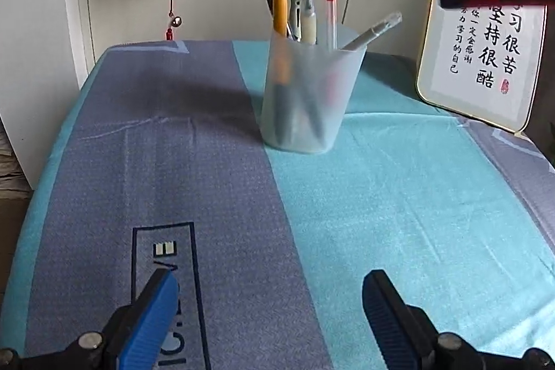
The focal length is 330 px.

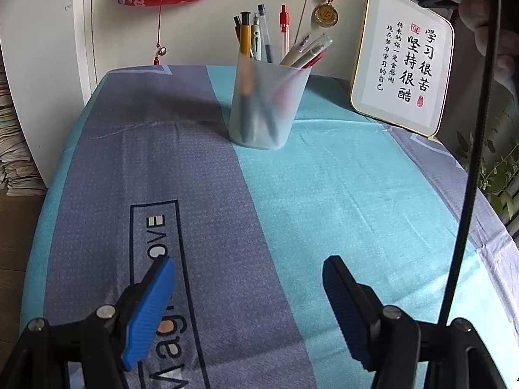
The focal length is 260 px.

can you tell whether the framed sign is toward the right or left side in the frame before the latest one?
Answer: Right.
